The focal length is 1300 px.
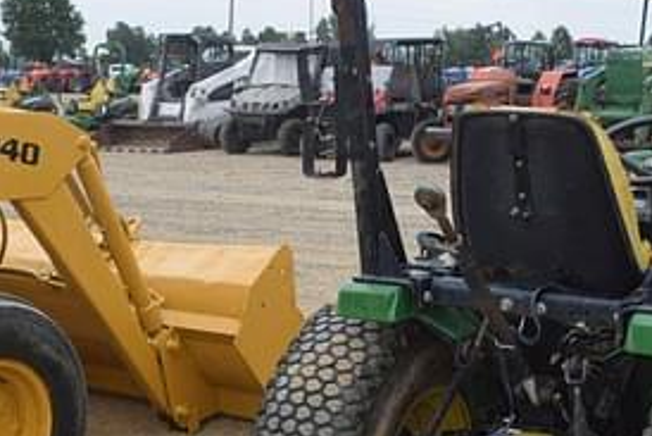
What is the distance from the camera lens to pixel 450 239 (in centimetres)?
345

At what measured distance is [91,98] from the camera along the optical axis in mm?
27595

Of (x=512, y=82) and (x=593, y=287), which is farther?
(x=512, y=82)

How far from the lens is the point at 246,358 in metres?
5.19

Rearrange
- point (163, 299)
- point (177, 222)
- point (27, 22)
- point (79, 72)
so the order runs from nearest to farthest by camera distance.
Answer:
point (163, 299) → point (177, 222) → point (79, 72) → point (27, 22)

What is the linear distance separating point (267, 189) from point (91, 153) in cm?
1047

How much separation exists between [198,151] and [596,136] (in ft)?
63.6

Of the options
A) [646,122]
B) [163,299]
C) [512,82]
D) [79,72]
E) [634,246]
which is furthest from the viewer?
[79,72]

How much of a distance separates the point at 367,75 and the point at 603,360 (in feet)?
3.15

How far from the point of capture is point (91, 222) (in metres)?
5.50

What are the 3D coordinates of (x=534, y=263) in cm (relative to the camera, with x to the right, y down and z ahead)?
(53, 11, 327)

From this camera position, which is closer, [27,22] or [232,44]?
[232,44]

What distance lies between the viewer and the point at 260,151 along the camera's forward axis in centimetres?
2185

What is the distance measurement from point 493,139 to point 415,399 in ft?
2.61

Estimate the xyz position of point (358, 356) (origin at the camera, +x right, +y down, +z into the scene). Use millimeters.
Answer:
(85, 364, 3419)

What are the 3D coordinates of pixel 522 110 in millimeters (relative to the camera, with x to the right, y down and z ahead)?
(459, -251, 3015)

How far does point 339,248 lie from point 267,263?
5233 mm

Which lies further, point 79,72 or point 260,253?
point 79,72

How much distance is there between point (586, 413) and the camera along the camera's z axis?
3321mm

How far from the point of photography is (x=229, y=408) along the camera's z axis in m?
5.56

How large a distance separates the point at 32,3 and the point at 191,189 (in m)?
49.9

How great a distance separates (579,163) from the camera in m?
3.09

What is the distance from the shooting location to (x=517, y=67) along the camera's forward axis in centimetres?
2630
